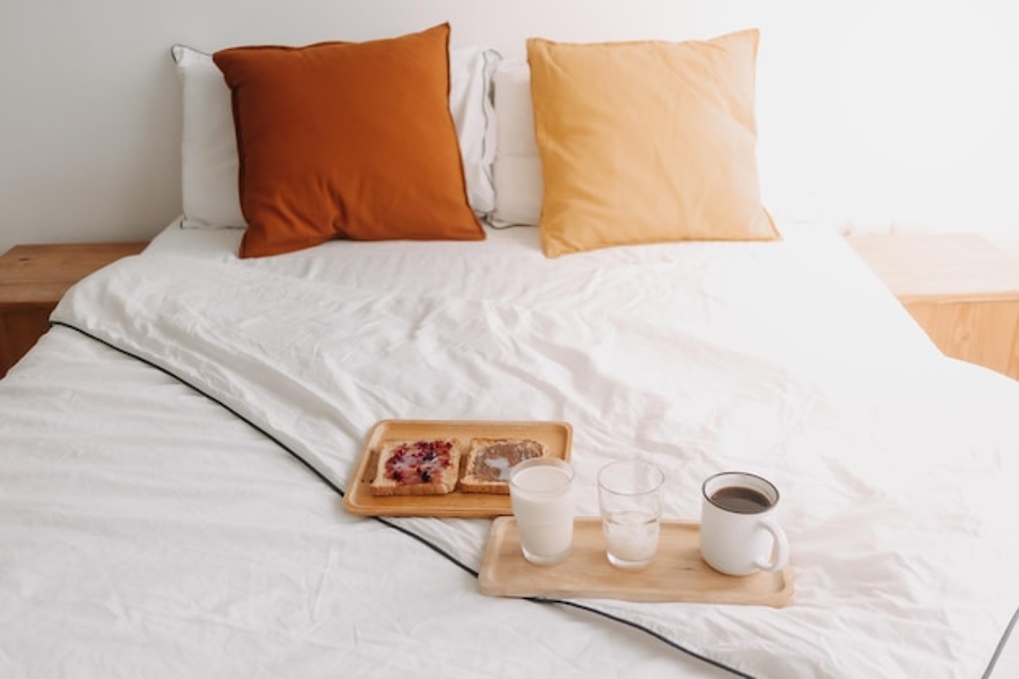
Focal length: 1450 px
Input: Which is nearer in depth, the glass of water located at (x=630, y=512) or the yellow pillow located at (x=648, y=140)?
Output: The glass of water is closer to the camera.
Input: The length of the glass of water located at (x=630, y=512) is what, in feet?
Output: 0.4 feet or so.
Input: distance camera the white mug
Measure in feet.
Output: I'd estimate 5.3 feet.
